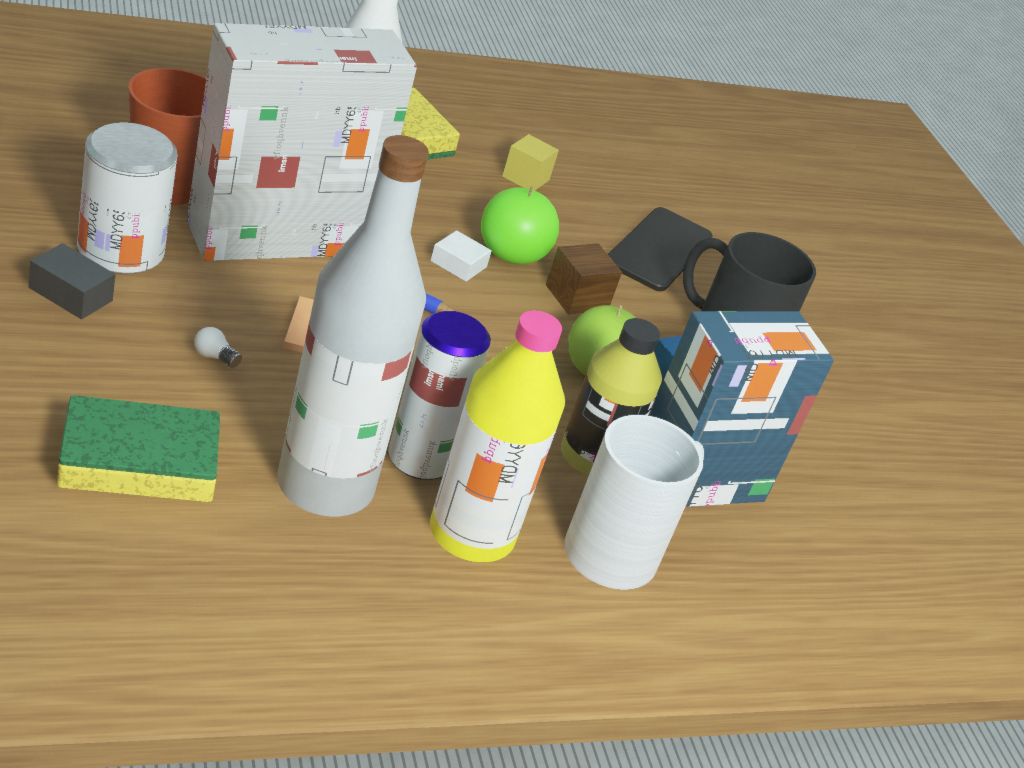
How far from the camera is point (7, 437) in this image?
1.10 meters

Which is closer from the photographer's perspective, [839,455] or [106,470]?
[106,470]

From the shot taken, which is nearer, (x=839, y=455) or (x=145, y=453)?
(x=145, y=453)

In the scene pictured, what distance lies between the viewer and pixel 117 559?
1.04 metres

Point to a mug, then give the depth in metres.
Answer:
[630,504], 1.090 metres

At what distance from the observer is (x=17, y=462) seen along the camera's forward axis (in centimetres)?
108.8

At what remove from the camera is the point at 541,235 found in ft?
4.62

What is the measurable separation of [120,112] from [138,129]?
23.7 cm

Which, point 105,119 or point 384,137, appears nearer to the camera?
point 384,137

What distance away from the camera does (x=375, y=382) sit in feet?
3.44

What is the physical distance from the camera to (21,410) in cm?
113.0

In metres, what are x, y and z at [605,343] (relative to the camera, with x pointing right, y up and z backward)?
(0.081, 0.035, -1.295)

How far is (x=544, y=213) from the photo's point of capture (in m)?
1.41

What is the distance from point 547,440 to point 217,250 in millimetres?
416

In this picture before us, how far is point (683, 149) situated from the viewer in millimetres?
1717

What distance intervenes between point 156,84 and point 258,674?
24.27 inches

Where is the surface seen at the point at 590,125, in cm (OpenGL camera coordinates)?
(8.9, 29.4, -170.5)

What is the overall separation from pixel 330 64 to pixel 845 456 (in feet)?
1.86
